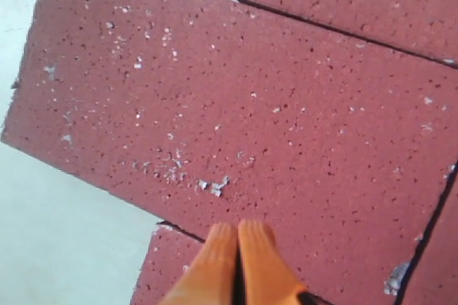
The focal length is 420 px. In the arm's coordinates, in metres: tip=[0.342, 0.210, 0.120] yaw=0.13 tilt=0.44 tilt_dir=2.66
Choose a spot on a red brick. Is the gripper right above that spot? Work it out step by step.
Red brick: pixel (162, 87)
Going straight down, the gripper lands at: (303, 191)
Offset right in the image ≈ -0.077 m
Offset up in the image ≈ 0.049 m
Image right, in the arm's axes = (cos(yaw), sin(yaw)) = (cos(0.13), sin(0.13)) = (0.992, 0.130)
Image up, in the arm's axes = (-sin(yaw), cos(yaw)) = (-0.130, 0.992)
Move = offset right × image right + offset up × image up = -0.077 × (0.992, 0.130) + 0.049 × (-0.130, 0.992) = (-0.083, 0.039) m
Target = tip + move = (0.342, 0.210) + (-0.083, 0.039) = (0.259, 0.249) m
Distance to move = √((-0.083)² + 0.039²) = 0.092 m
Lined up (within 0.02 m)? 0.092 ≥ 0.02, so no
